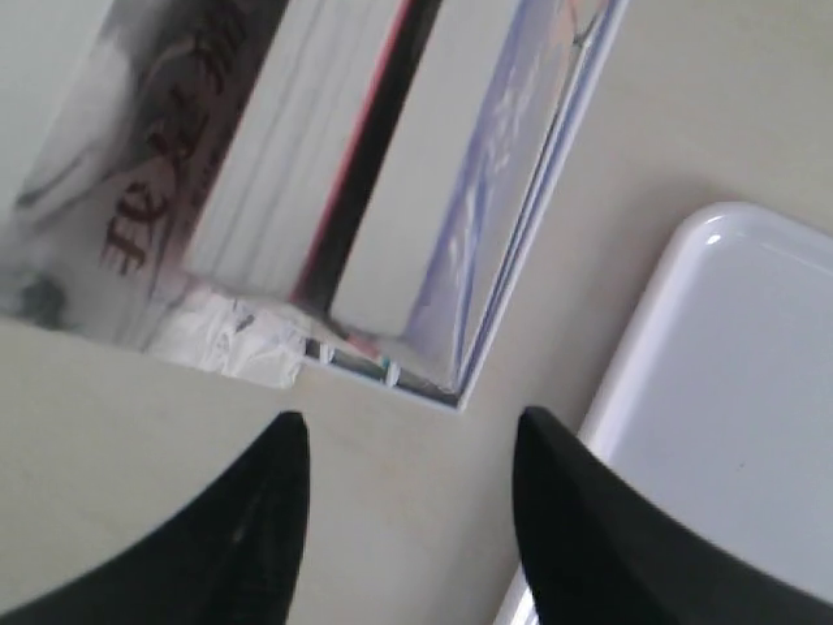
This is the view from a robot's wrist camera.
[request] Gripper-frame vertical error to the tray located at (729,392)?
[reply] down by 6.9 cm
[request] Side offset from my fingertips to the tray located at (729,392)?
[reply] right by 13.8 cm
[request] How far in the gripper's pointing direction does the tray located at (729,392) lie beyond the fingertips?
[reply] 14.4 cm
